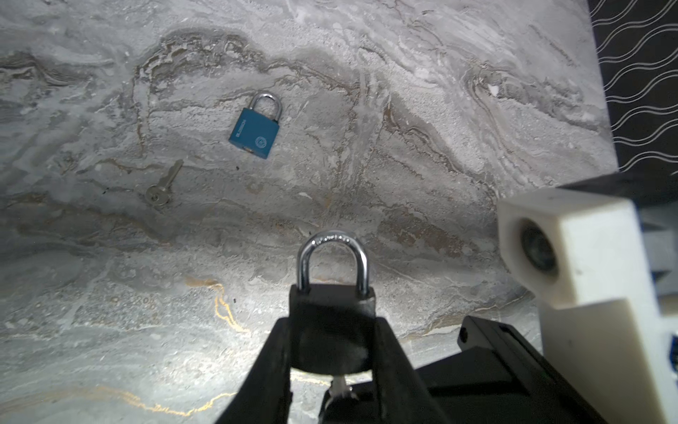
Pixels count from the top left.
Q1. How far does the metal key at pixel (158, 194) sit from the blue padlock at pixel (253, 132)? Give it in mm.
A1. 96 millimeters

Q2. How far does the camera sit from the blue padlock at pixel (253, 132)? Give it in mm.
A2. 226 millimeters

